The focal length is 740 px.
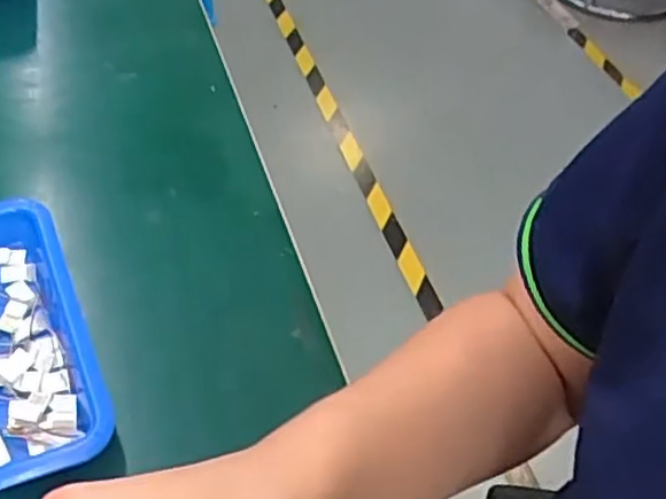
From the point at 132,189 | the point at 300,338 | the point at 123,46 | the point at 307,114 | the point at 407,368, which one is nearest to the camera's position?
the point at 407,368

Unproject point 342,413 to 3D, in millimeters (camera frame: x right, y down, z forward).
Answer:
(1, 61, 288)

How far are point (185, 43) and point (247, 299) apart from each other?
0.257m

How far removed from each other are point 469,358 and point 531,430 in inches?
1.94

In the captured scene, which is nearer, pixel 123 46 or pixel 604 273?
pixel 604 273

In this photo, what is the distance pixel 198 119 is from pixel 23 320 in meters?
0.207

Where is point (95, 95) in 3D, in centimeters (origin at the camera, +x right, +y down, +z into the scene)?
(-17.7, -11.5, 52.1)

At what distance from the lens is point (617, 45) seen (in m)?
2.075

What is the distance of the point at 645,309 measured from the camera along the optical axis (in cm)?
28.7

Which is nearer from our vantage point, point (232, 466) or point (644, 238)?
point (232, 466)

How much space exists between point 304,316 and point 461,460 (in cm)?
11.8

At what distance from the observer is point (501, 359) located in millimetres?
364

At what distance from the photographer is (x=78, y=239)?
1.408 ft

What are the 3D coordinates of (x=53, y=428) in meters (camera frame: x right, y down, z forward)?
(-0.136, 0.087, 0.342)

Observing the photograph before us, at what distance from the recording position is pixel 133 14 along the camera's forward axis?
586 mm

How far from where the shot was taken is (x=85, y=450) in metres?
0.327

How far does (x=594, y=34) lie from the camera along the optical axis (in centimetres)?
210.8

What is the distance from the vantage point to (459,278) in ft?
8.860

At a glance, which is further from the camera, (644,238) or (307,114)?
(307,114)

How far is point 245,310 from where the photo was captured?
1.388ft

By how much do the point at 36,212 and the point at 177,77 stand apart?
7.16 inches

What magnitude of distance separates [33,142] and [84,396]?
0.676 feet

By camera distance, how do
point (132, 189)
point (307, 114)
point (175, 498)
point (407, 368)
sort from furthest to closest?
point (307, 114) → point (132, 189) → point (407, 368) → point (175, 498)
